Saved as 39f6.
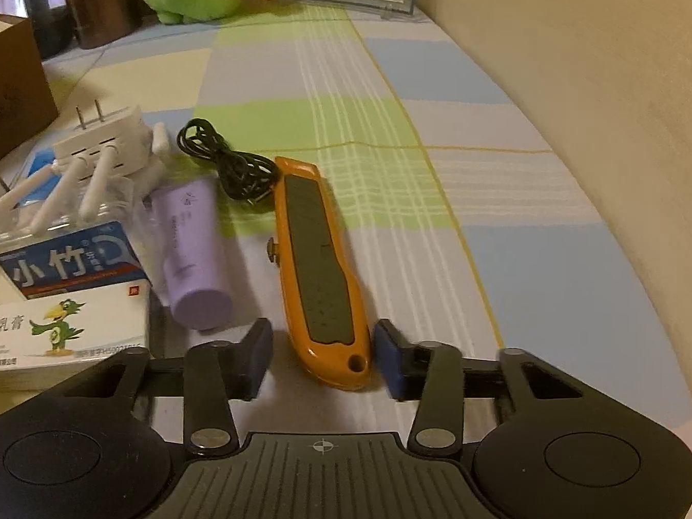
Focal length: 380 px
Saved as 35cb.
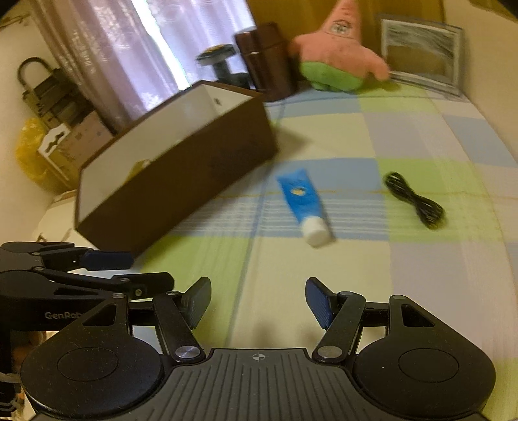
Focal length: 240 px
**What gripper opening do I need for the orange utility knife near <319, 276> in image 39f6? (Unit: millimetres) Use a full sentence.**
The orange utility knife near <319, 276> in image 39f6 is roughly 32 mm across.

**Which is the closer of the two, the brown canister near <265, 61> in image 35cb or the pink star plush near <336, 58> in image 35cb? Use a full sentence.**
In the comparison between the brown canister near <265, 61> in image 35cb and the pink star plush near <336, 58> in image 35cb, the closer to the camera is the pink star plush.

